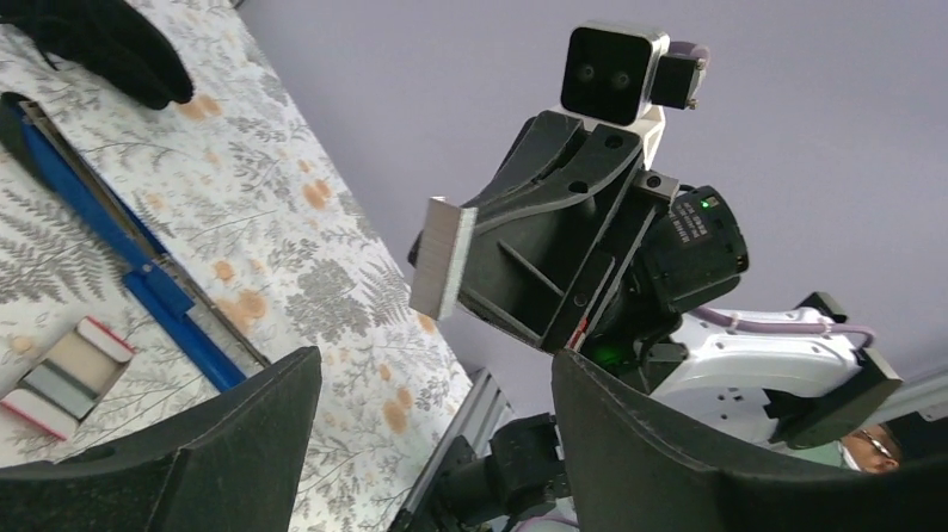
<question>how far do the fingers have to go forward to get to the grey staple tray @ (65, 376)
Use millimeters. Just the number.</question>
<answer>71</answer>
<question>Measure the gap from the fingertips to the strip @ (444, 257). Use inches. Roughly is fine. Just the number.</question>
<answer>1</answer>
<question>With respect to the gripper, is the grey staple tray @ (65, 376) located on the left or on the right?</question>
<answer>left</answer>
